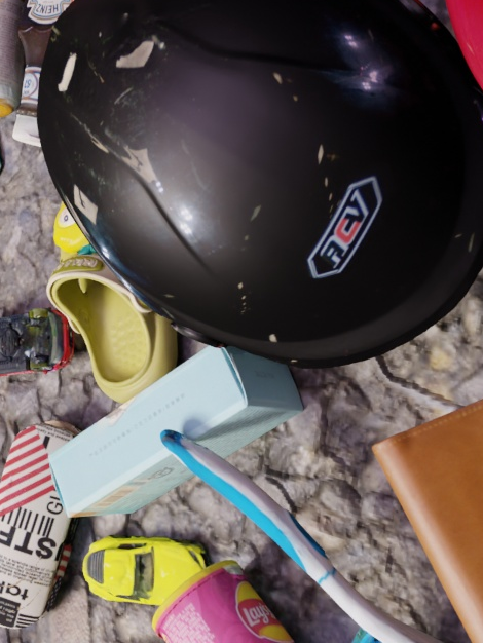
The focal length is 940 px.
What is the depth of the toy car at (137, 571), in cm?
68.5
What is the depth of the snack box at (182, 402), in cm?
66.1
